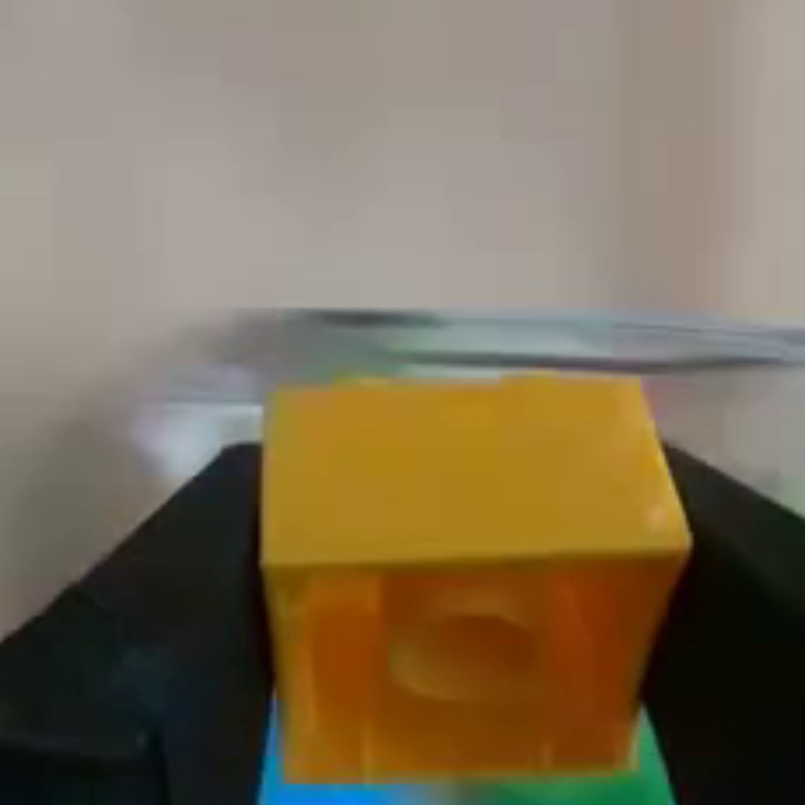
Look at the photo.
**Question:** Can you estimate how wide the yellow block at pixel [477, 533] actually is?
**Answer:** The real width of the yellow block at pixel [477, 533] is roughly 0.031 m.

